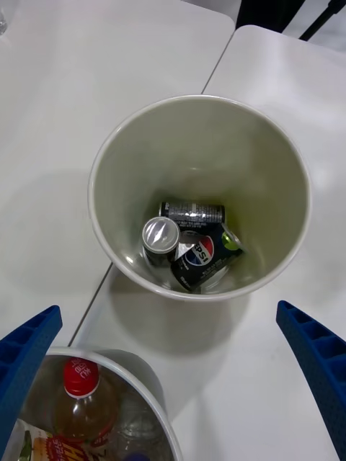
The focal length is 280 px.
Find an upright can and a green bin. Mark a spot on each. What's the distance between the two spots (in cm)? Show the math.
Upright can: at (160, 234), depth: about 36.3 cm
Green bin: at (108, 155), depth: about 28.0 cm
Gap across the image: about 9.3 cm
Depth gap = 36.3 - 28.0 = 8.3 cm
Total distance = sqrt(gap across the image^2 + depth gap^2) = sqrt(9.3^2 + 8.3^2) = 12.5 cm
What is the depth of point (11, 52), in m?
0.60
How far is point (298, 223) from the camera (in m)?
0.27
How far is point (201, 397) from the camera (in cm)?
41.2
